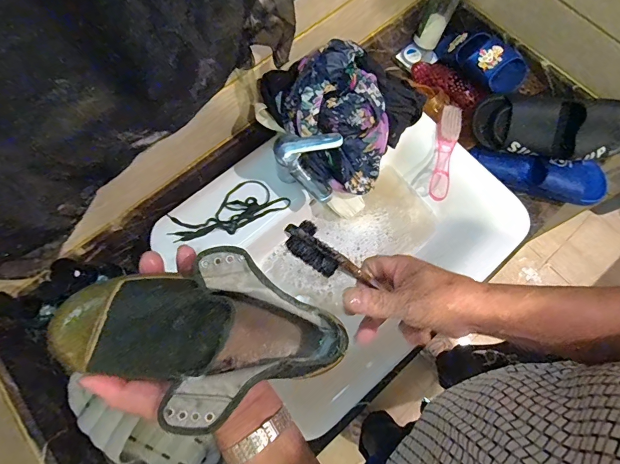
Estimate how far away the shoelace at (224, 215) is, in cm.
67.9
